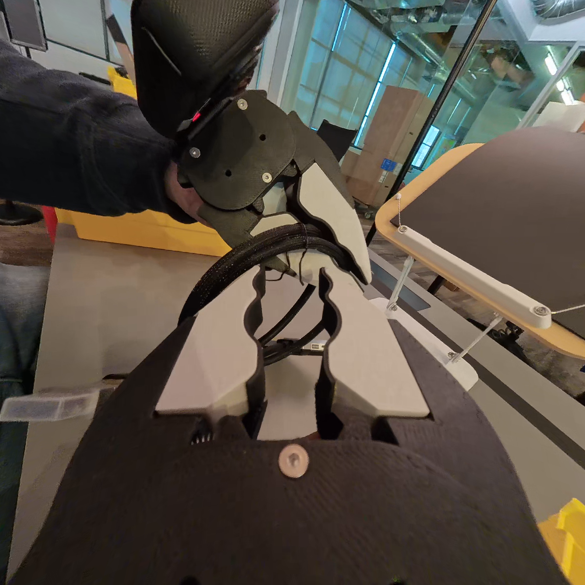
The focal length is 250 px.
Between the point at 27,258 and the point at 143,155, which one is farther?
the point at 27,258

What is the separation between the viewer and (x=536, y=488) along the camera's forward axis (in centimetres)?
29.5

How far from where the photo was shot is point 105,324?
0.299 m

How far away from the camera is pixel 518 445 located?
1.112 ft

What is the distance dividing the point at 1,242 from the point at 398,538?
1.999 m

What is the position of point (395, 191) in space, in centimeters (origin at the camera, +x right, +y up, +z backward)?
(76.4, 75.0, -181.8)

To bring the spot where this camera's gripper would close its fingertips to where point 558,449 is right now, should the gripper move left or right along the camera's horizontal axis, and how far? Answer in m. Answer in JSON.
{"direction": "right", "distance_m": 0.385}

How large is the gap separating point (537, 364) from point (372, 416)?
270.2 cm

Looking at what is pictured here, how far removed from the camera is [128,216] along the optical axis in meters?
0.403

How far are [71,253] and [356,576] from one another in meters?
0.500

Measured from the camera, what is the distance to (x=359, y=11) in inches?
170.04

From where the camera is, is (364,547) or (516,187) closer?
(364,547)

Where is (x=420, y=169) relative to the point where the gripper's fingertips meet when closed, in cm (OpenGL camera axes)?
(249.5, 239.1, -465.1)

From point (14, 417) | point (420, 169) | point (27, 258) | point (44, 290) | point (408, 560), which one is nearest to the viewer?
point (408, 560)

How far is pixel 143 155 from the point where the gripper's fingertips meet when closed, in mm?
162

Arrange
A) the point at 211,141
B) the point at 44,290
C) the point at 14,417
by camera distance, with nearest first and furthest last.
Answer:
the point at 211,141 < the point at 14,417 < the point at 44,290

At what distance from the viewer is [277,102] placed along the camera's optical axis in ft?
14.257

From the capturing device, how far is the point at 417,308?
1.875ft

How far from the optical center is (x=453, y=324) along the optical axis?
22.02 inches

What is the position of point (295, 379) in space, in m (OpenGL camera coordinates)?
(0.004, -0.113, -0.317)

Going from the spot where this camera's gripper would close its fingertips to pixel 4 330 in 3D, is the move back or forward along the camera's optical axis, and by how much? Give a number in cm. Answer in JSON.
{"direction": "forward", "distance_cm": 12.9}

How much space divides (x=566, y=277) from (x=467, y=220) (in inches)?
5.10

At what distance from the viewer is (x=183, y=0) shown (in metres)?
0.064

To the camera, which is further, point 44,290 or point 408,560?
point 44,290

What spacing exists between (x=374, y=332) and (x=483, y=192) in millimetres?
418

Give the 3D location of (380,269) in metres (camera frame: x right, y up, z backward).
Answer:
(0.247, 0.064, -0.690)

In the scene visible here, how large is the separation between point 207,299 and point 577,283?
1.300 feet
